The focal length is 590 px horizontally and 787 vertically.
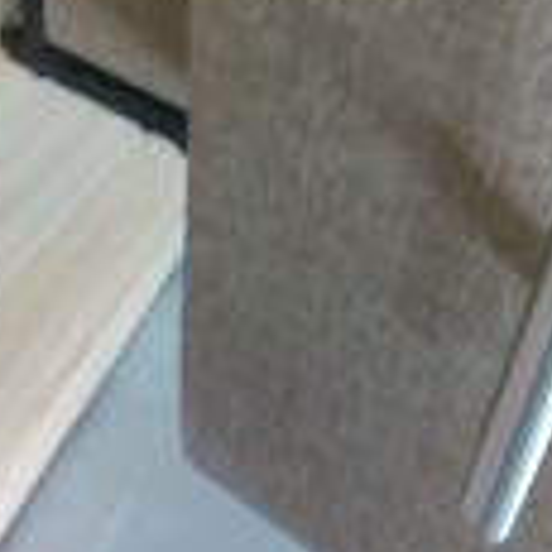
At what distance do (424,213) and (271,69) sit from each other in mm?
49

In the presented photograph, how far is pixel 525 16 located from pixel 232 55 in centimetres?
7.3

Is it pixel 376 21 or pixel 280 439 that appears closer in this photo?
pixel 376 21

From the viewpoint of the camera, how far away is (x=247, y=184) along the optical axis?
0.172 metres

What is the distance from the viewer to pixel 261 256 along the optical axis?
17.8 cm

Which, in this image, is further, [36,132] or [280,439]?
[36,132]

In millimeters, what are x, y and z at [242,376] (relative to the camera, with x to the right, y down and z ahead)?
(-11, 25, 198)

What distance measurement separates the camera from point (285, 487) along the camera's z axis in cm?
20.7

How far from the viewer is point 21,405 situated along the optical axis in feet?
1.690

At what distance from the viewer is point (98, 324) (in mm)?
620

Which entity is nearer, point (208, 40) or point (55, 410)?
point (208, 40)

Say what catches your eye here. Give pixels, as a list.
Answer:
- handle (525, 410)

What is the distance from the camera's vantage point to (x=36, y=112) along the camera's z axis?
1.438ft

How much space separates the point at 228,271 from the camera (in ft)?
0.610

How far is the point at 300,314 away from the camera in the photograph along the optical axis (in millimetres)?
179

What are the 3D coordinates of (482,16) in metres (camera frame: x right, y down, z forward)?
(0.045, -0.042, 0.130)

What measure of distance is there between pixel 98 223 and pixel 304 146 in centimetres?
44.6

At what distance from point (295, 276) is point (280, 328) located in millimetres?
16
